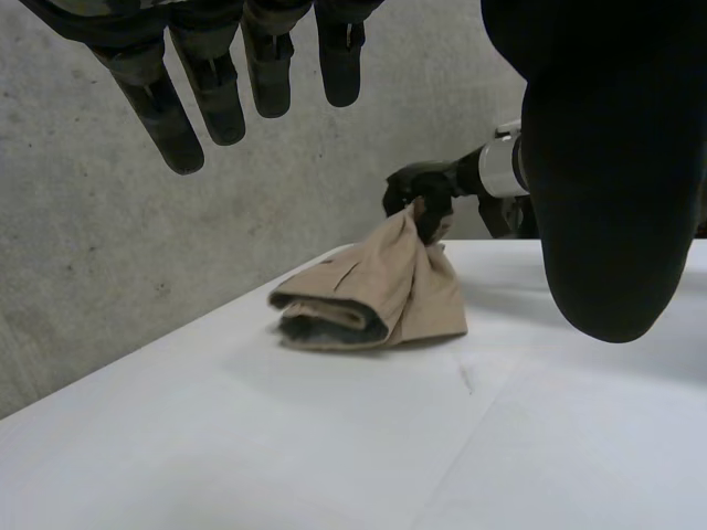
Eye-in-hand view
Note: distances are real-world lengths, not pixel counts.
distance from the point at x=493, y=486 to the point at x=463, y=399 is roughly 3.9 inches
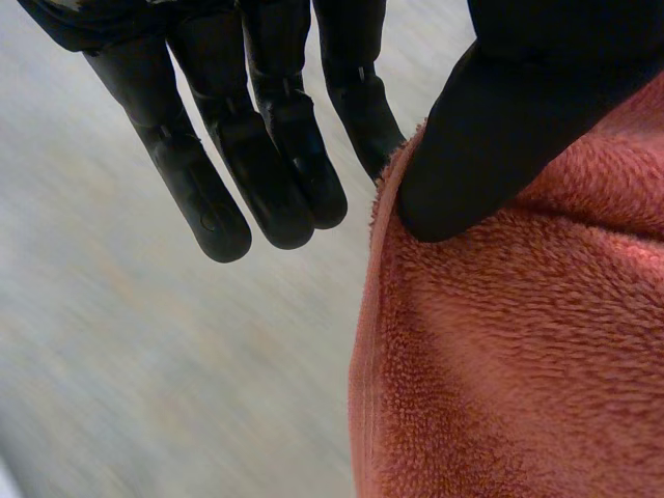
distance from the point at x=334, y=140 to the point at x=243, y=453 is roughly 16.9 inches
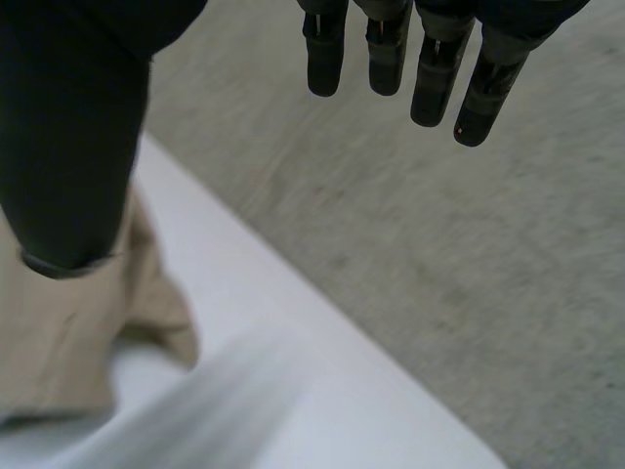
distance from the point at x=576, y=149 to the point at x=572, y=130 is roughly 1.1 inches
